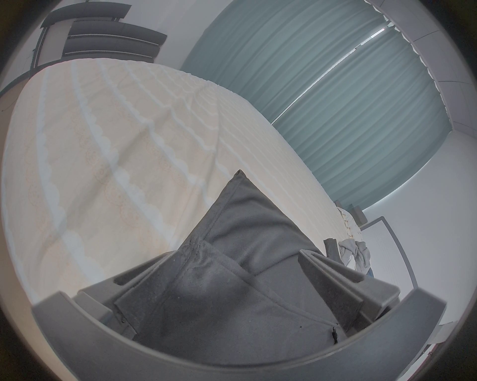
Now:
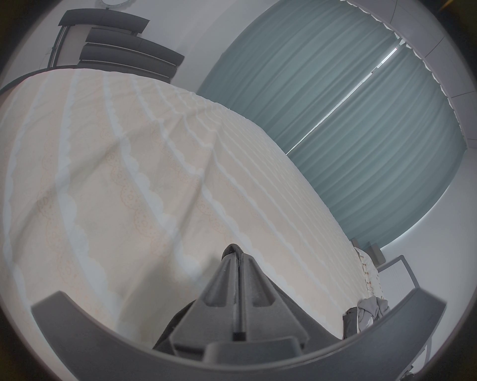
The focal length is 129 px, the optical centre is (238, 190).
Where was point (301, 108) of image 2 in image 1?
[285, 80]
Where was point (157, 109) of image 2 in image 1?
[174, 89]
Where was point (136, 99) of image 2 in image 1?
[157, 82]
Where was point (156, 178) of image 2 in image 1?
[195, 129]
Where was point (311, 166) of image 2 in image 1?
[295, 135]
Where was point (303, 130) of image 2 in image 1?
[288, 101]
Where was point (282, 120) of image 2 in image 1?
[268, 92]
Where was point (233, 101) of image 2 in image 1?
[219, 75]
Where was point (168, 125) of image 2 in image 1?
[187, 100]
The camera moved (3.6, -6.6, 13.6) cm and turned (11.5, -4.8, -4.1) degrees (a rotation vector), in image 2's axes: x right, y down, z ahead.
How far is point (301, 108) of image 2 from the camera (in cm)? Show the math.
Same point in image 1: (285, 80)
Lens distortion: too large to triangulate
Depth ≈ 113.5 cm
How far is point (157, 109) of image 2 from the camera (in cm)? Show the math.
Same point in image 1: (174, 89)
Lens distortion: too large to triangulate
Depth ≈ 22.0 cm
